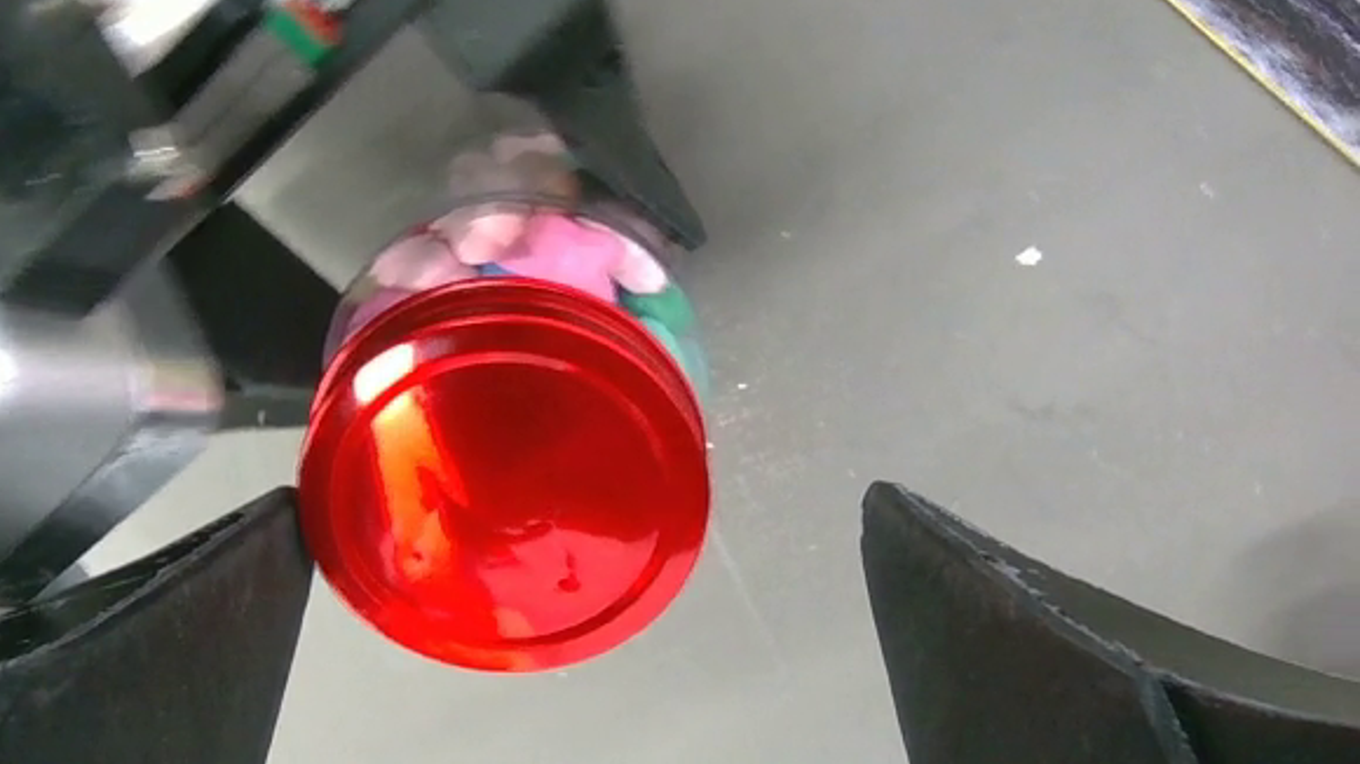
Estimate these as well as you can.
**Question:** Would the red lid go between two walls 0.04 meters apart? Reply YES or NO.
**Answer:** NO

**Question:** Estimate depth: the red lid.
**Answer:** ~0.140 meters

